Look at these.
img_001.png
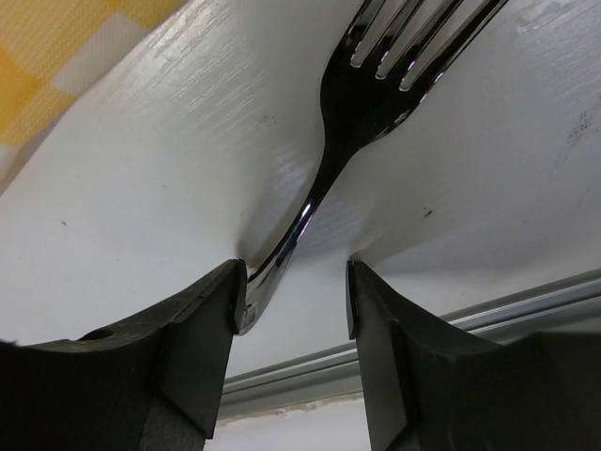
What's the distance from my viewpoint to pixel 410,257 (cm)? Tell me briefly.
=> Close to 14 cm.
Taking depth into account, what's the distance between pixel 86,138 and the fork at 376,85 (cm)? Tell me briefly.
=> Just about 9 cm.
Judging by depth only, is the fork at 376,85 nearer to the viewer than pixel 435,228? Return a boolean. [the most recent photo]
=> True
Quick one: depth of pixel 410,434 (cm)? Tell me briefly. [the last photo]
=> It's about 7 cm away.
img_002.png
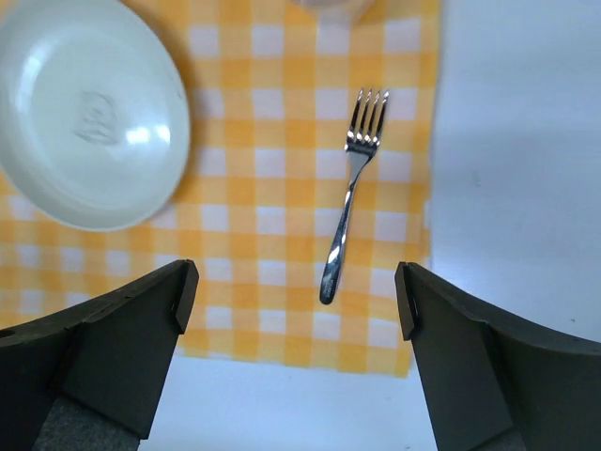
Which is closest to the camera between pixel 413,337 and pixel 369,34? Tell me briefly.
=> Pixel 413,337 is nearer the lens.
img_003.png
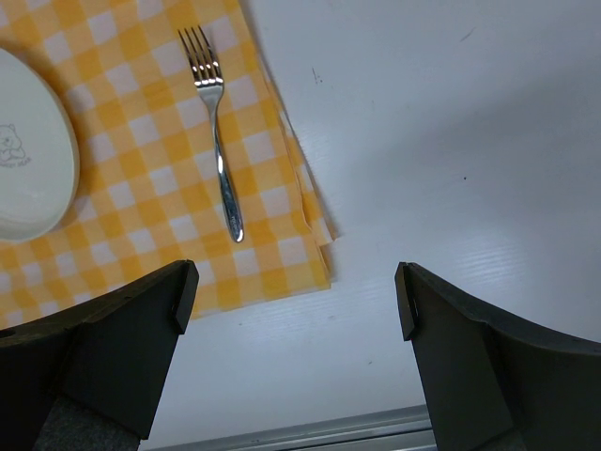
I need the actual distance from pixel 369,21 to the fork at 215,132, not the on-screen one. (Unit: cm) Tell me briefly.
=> approx 16 cm
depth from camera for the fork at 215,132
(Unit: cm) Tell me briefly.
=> Maybe 33 cm.
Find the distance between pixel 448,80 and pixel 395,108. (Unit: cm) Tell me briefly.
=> approx 5 cm
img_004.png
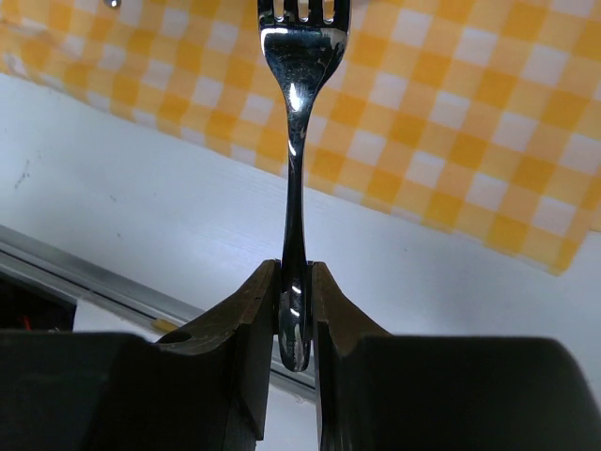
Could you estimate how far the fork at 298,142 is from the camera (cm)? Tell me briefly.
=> 12 cm from the camera.
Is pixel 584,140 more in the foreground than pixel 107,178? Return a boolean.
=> True
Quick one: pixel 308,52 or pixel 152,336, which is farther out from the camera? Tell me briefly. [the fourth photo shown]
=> Pixel 152,336.
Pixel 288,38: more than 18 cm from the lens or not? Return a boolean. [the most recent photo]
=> False
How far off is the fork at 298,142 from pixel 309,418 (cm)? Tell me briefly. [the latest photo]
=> My estimate is 34 cm.
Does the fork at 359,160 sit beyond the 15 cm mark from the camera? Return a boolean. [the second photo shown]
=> True
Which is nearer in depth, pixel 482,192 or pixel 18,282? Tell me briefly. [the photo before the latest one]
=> Pixel 482,192 is closer to the camera.
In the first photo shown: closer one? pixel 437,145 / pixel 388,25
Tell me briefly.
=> That would be pixel 388,25.
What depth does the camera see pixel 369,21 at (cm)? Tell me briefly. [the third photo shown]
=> The camera is 29 cm from pixel 369,21.
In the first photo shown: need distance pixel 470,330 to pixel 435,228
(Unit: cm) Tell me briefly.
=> About 7 cm, straight-line.
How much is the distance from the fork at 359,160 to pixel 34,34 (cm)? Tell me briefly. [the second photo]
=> About 29 cm, straight-line.
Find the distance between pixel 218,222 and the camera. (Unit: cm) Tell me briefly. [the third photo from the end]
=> The depth is 34 cm.
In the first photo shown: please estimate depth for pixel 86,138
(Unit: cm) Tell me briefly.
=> Approximately 11 cm.
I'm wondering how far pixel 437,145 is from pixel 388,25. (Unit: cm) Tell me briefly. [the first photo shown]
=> Best guess: 4 cm.
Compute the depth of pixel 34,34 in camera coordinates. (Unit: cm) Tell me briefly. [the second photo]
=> It's roughly 31 cm from the lens.
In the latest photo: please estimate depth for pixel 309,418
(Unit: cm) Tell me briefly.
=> 38 cm or so.
